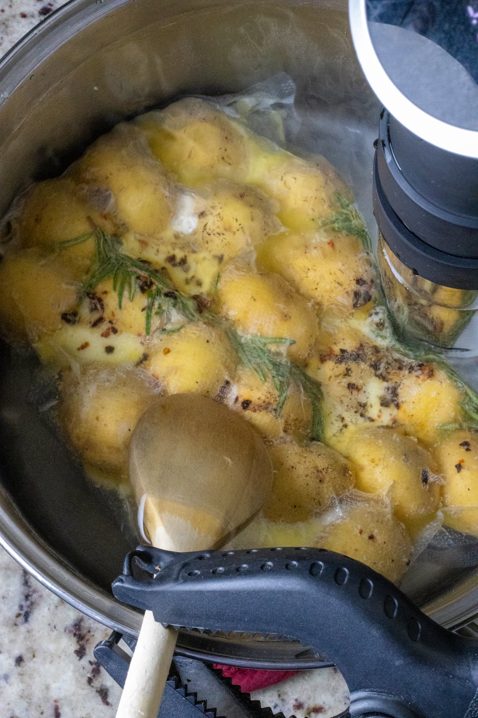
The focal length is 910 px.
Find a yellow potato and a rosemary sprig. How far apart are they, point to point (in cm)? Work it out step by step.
Yellow potato: pixel (197, 142), depth ≈ 38.7 cm
Rosemary sprig: pixel (192, 312), depth ≈ 36.5 cm
Difference in the image plane ≈ 7.4 cm
Depth difference = 38.7 − 36.5 = 2.2 cm
Total distance = √(difference in the image plane² + depth difference²) = √(7.4² + 2.2²) = 7.7 cm
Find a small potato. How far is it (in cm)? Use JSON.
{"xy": [322, 269], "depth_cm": 37.7}
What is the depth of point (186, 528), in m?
0.318
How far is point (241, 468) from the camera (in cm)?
33.3
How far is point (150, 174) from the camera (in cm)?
37.4
